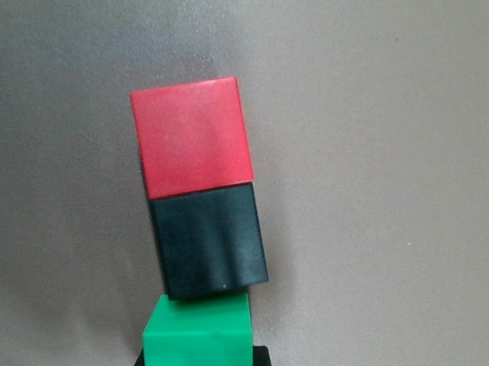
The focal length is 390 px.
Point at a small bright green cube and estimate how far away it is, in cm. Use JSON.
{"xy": [198, 341], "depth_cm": 12.4}
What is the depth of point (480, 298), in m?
0.184
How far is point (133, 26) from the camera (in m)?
0.154
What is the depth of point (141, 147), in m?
0.118
